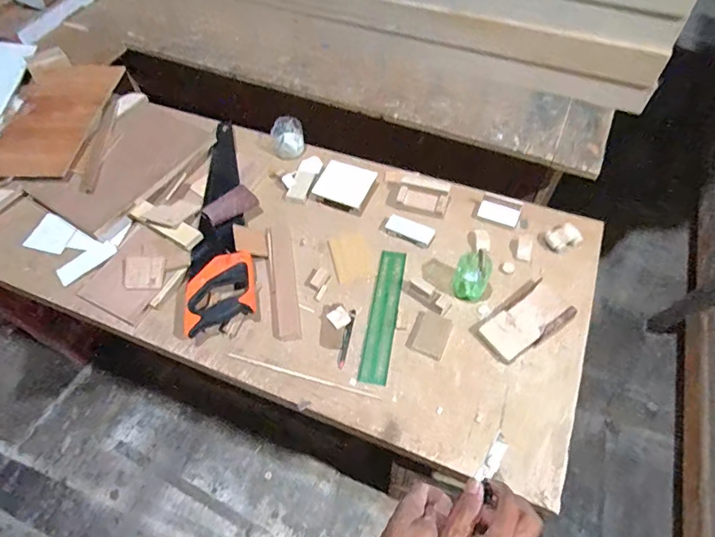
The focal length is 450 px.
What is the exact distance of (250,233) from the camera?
0.832 m

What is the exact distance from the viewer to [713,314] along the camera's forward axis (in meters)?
1.349

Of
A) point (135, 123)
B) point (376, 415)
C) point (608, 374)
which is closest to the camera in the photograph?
point (376, 415)

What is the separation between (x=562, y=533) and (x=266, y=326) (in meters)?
1.081

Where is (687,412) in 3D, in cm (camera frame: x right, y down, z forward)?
(93.2, 40.7, 125.9)

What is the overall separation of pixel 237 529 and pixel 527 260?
3.557 feet

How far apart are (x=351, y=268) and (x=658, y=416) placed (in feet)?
3.798

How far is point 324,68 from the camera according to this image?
3.611 ft

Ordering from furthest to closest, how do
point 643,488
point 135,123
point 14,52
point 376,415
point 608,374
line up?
point 608,374, point 643,488, point 14,52, point 135,123, point 376,415

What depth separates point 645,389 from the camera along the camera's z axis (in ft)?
4.564

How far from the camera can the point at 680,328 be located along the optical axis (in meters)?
1.431

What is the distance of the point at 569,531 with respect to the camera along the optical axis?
4.054 ft

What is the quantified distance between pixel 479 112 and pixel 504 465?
0.737m

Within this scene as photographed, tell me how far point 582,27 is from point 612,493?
1.218 m

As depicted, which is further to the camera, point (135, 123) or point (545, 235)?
point (135, 123)

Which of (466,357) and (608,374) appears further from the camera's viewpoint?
(608,374)

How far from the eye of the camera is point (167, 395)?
4.767ft

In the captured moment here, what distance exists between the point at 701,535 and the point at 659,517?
20.1 cm

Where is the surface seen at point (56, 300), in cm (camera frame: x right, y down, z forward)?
(-52.0, 5.6, 77.2)

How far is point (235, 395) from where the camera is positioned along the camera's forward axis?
4.722ft

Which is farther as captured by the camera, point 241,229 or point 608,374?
point 608,374

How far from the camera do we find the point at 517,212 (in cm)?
84.9

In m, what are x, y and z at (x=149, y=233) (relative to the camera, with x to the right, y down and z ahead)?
(-0.381, -0.065, 0.819)
